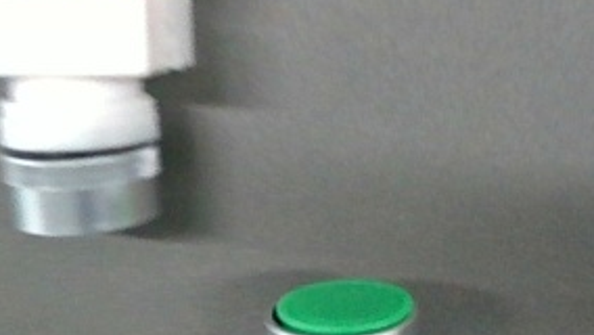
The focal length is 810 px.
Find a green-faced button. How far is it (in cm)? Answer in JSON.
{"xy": [335, 310], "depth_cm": 14.8}
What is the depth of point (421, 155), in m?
0.17
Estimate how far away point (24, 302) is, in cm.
17.7
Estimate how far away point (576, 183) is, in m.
0.17
